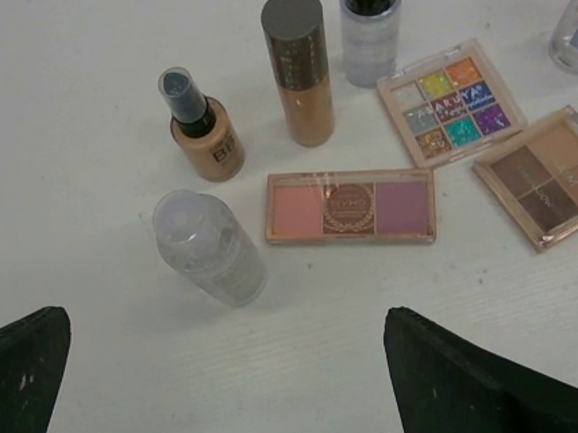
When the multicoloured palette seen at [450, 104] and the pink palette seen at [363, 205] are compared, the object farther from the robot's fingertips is the multicoloured palette.
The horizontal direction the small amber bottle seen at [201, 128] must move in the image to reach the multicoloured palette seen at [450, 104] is right.
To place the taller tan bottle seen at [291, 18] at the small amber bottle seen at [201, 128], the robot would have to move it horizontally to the left in the image.
